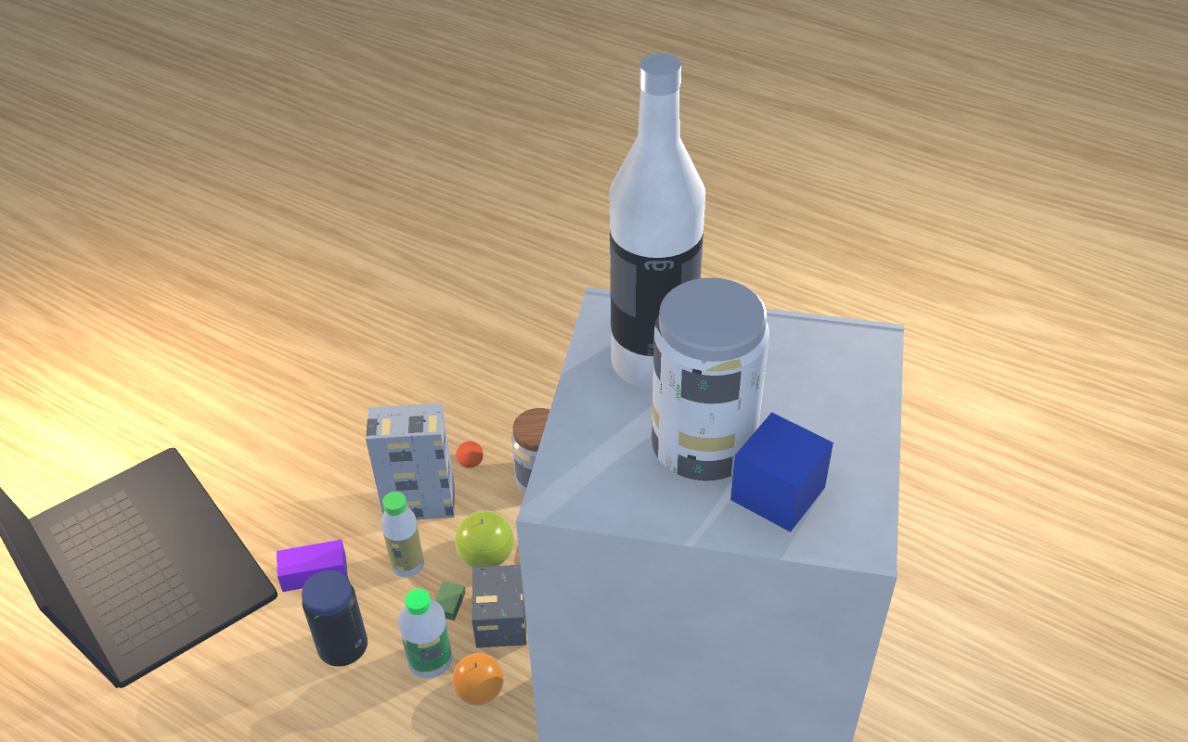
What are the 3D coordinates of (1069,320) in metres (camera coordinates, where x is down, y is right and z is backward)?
(-0.083, 0.784, -2.024)

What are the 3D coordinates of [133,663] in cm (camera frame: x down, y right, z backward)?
(37.9, -59.6, -158.8)

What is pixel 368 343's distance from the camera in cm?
201.5

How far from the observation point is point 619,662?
109.9 centimetres

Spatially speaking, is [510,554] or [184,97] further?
[184,97]

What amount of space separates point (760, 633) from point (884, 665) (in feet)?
2.05

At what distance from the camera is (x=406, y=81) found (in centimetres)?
256.6

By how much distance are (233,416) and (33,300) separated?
48.7cm

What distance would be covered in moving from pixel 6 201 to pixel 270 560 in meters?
1.05

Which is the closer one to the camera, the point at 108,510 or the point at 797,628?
the point at 797,628

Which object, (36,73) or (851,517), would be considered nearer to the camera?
(851,517)

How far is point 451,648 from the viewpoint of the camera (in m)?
1.61

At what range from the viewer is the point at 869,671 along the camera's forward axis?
1031 millimetres

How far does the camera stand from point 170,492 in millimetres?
1786

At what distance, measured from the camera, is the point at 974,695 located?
154.8cm

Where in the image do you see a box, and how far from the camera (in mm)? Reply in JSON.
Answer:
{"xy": [309, 563], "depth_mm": 1663}

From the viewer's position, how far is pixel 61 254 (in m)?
2.19

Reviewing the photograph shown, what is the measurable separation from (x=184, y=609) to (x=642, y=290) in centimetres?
95.5
